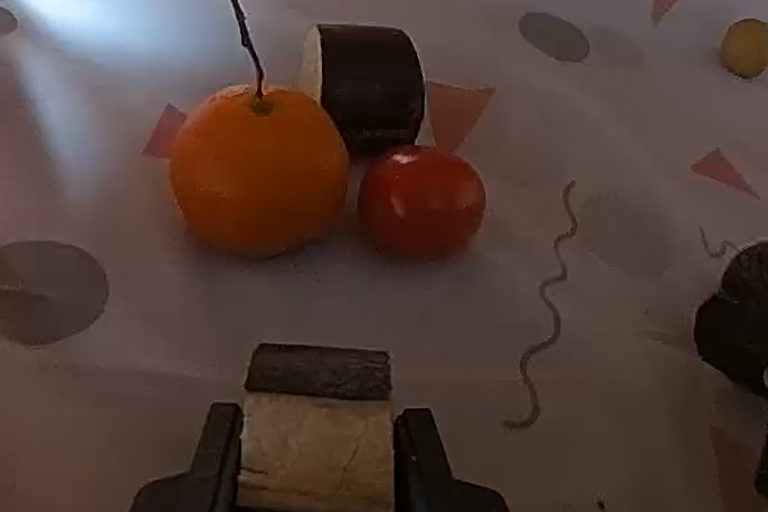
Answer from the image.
[request] From where this photo was taken, how far away is the small orange fruit at (256, 169), in inches? No need to be exact.
[reply] ~6 inches
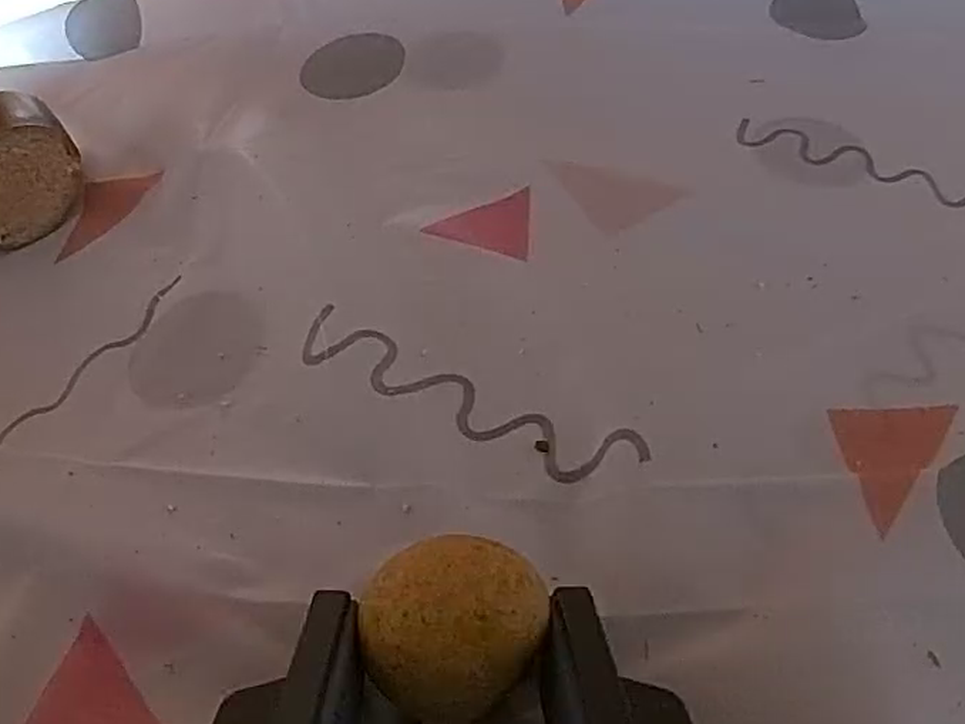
[request] From where this photo was taken, how far away is the small tan round fruit at (456, 606), in inches? No need to be exact.
[reply] ~4 inches
